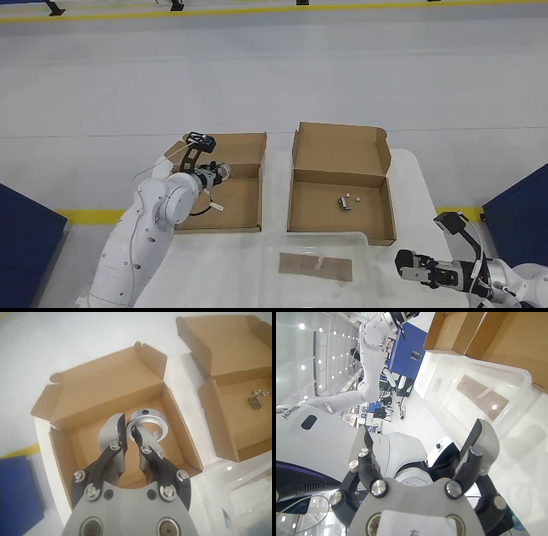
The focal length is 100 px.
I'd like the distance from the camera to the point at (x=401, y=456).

40.8 centimetres

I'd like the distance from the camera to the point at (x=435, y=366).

57.3 centimetres

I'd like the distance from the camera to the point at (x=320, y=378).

427.2 centimetres

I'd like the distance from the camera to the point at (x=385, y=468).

37.6 centimetres

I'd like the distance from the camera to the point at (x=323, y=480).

26.2 centimetres

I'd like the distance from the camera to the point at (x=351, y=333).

538.0 centimetres

